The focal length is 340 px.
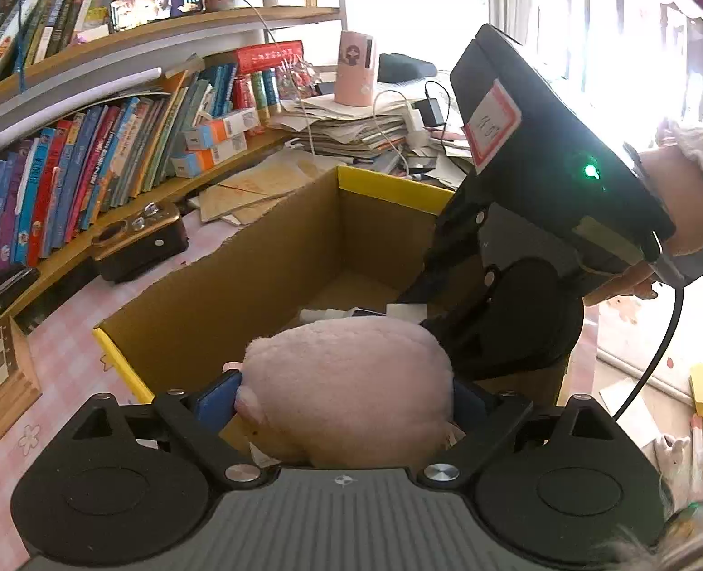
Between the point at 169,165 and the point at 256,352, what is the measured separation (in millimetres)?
548

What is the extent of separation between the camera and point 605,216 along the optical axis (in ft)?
0.236

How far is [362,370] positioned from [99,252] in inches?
15.57

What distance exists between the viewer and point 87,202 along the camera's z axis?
1.352 ft

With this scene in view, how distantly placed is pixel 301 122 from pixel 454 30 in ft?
6.820

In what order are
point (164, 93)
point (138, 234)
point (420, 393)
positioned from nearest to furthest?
point (420, 393) < point (138, 234) < point (164, 93)

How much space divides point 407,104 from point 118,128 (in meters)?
0.539

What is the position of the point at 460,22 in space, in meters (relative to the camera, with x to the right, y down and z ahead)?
(0.807, -1.923, 1.828)

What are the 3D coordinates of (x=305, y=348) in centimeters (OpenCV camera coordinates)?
(-1.7, 2.3, 12.0)

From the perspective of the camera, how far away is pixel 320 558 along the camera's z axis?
0.126ft

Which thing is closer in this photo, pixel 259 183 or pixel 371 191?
pixel 371 191

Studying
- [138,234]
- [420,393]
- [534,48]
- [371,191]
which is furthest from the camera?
[534,48]

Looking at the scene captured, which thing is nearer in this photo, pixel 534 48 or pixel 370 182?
pixel 370 182

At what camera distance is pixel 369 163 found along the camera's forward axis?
58.0 centimetres

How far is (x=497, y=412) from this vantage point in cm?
8.3

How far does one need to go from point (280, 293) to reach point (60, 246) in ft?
1.384

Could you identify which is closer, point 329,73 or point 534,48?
point 329,73

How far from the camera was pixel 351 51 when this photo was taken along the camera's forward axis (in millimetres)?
549

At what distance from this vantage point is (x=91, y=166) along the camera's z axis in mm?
396

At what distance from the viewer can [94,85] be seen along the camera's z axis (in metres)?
0.373

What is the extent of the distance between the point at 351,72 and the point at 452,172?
0.982 feet

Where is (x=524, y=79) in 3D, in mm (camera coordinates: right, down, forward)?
(44, -53, 66)

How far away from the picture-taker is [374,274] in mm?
338
